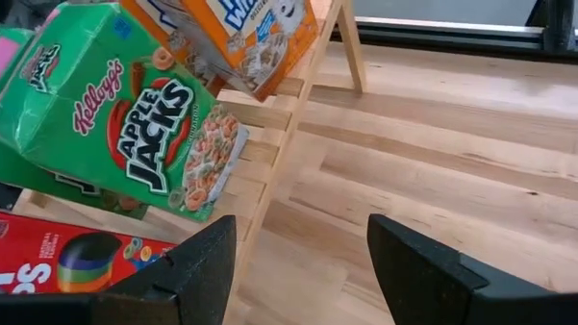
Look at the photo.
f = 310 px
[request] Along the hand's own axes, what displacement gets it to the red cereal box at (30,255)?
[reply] 11.2 centimetres to the left, then 2.1 centimetres down, then 1.1 centimetres forward
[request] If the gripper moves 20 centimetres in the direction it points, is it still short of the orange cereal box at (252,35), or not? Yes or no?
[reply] No
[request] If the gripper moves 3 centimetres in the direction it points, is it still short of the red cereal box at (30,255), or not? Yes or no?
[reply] No
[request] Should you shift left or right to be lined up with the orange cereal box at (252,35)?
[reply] Left
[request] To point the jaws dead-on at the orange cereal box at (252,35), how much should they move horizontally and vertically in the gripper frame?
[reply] 2.5 centimetres to the left, then 6.8 centimetres up
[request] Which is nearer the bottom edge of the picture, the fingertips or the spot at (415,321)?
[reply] The spot at (415,321)
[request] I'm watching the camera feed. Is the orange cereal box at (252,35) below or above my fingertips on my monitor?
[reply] Above
